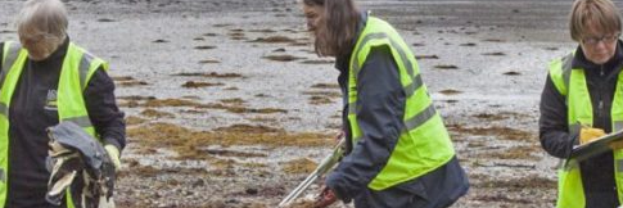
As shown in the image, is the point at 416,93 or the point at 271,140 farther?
the point at 271,140

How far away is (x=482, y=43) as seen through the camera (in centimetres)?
3687

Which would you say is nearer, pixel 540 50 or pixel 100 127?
pixel 100 127

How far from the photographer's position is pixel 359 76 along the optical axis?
5641mm

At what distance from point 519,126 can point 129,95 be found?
22.5 ft

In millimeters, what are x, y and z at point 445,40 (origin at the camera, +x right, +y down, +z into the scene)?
(3693, -1758, 38207)

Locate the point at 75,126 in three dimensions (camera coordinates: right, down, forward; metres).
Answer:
(-0.97, 0.09, 5.71)

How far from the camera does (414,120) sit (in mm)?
5776

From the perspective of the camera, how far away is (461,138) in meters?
17.8

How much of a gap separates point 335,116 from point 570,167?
14169mm

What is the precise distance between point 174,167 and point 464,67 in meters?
14.8

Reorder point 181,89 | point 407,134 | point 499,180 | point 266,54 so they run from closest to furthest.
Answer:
point 407,134, point 499,180, point 181,89, point 266,54

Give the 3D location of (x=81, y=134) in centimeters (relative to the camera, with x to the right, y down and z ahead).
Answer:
(-93, 12, 565)

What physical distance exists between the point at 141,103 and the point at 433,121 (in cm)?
1582

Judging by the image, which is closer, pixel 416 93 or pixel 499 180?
pixel 416 93

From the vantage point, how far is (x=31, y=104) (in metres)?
5.84

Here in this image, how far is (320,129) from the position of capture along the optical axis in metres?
18.7

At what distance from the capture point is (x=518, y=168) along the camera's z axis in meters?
15.2

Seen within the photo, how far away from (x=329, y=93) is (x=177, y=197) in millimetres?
10401

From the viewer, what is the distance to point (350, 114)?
5.83 meters

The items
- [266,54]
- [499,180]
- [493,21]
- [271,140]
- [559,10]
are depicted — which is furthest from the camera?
[559,10]

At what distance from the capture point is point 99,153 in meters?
5.73

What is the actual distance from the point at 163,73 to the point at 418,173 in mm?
21122
